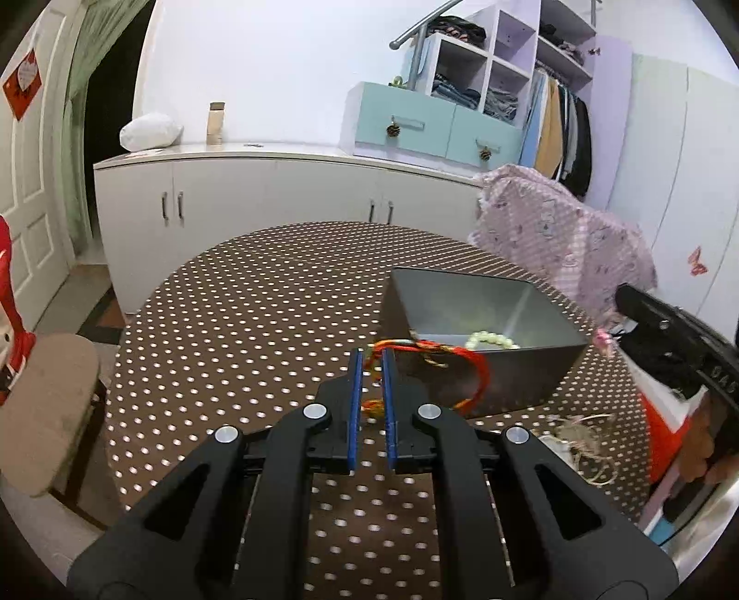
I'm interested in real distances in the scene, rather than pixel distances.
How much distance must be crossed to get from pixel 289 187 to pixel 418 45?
76.0 cm

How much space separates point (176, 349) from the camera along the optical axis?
0.589 feet

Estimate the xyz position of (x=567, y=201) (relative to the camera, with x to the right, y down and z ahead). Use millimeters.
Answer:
(641, -276, 743)

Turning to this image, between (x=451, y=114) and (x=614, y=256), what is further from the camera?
(x=451, y=114)

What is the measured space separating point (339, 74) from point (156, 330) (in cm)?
133.5

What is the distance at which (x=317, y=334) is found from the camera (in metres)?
0.23

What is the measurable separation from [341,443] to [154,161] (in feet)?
3.51

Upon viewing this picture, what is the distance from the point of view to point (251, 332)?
0.22 meters

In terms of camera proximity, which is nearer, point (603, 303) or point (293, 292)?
point (293, 292)

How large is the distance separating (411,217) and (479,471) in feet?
3.38

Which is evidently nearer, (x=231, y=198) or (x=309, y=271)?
(x=309, y=271)

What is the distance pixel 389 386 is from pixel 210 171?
3.166ft

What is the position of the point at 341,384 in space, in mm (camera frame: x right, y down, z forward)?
(-10, 34, 94)

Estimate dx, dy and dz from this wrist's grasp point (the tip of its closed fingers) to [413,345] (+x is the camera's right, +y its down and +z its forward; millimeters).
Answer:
(21, -5, 6)

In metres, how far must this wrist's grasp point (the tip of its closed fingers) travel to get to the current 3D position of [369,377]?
0.08

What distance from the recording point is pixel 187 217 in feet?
2.72

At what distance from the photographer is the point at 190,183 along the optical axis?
77.6cm

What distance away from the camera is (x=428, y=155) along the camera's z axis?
1.02 metres

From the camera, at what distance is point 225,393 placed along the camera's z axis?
0.528ft

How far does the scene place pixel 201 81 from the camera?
2.976 feet

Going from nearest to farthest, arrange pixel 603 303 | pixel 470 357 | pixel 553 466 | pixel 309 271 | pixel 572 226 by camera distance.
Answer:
pixel 553 466 < pixel 470 357 < pixel 309 271 < pixel 572 226 < pixel 603 303

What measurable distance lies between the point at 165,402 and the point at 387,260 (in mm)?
306

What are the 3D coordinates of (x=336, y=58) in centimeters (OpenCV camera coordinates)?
(-16.3, -104.7, 100.4)

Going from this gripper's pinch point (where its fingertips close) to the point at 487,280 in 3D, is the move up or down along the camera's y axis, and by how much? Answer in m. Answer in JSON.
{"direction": "up", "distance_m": 0.039}

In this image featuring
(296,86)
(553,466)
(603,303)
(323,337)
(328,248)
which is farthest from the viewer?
(296,86)

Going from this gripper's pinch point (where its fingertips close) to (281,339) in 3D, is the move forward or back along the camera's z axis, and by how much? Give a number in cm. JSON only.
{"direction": "forward", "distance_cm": 8.6}

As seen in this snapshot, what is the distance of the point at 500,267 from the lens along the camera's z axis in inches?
16.86
